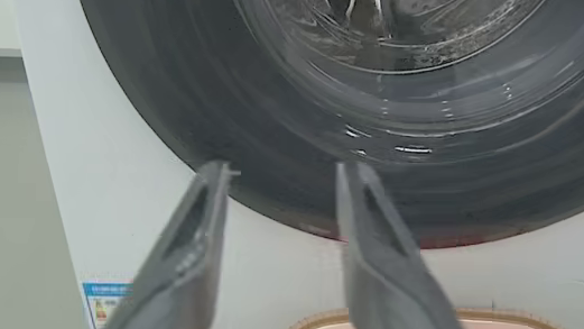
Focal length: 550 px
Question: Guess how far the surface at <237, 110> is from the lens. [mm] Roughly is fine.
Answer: It's about 406 millimeters away.

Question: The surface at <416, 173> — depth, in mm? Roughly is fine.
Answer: Estimated at 440 millimeters.

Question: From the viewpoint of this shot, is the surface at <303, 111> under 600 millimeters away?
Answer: Yes.

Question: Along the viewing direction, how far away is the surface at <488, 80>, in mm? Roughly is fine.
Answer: Maybe 448 millimeters.

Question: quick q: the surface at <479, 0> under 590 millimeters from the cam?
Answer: Yes.

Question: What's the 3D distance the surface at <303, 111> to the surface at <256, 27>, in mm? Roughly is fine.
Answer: approx 73 millimeters

